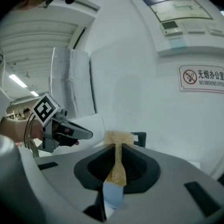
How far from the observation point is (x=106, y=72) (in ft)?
1.578

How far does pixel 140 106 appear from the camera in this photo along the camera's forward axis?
354mm

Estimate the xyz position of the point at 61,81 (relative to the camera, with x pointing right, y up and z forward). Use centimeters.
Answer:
(-41.7, 24.5, 44.8)

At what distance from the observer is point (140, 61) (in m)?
0.290

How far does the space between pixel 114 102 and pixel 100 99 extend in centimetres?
16.9

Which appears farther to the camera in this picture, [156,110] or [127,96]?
[127,96]

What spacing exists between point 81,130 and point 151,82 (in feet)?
1.194

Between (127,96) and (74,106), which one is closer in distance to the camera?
(127,96)

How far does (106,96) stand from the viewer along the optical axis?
53.3cm

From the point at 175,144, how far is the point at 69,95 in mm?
798

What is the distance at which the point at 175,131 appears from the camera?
0.759ft

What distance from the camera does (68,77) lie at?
1.588 ft

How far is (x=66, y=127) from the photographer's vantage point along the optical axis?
0.526 ft

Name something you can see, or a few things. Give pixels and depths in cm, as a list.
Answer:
- yellow sponge (119, 136): 12.0 cm

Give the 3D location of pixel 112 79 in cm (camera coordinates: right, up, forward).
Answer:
(-0.1, 24.0, 45.8)

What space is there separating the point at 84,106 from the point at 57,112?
45.4 centimetres

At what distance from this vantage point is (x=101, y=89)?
1.859 ft

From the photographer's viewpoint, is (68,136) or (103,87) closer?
(68,136)
